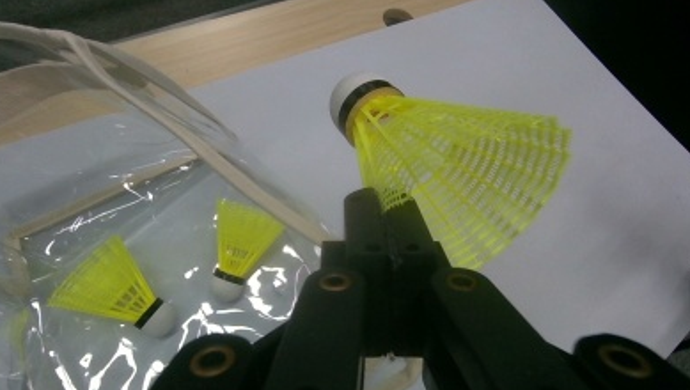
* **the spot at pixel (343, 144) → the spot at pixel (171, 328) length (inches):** 9.5
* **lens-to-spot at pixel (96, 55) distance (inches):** 7.8
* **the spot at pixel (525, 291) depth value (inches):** 15.7
